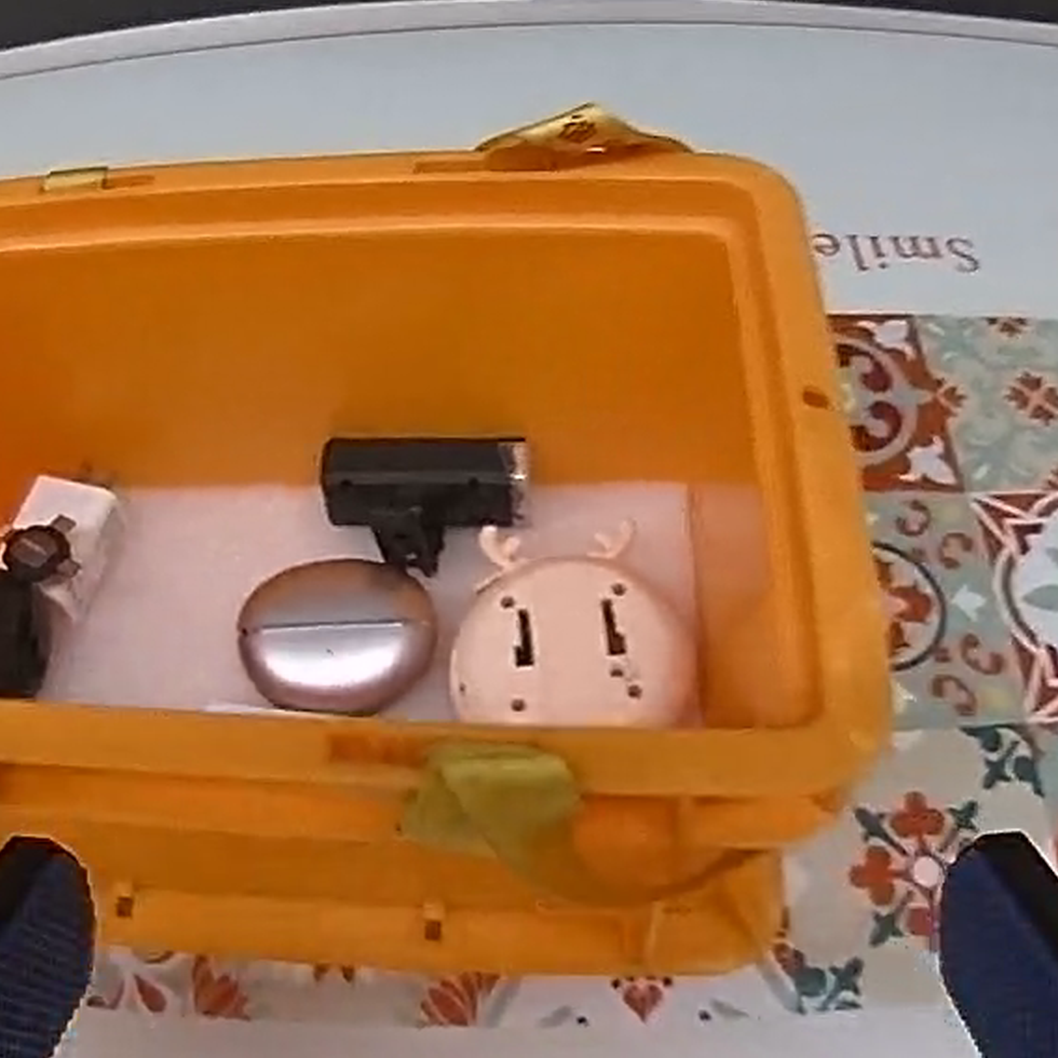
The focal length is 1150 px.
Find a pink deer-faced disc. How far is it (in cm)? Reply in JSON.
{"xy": [578, 651], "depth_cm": 33.4}
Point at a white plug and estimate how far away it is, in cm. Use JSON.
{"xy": [73, 524], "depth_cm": 36.6}
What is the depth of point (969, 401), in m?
0.454
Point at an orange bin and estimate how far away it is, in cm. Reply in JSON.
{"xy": [310, 742], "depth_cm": 21.2}
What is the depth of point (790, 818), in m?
0.228
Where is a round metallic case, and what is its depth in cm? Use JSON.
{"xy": [336, 636], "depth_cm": 35.0}
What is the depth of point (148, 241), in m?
0.328
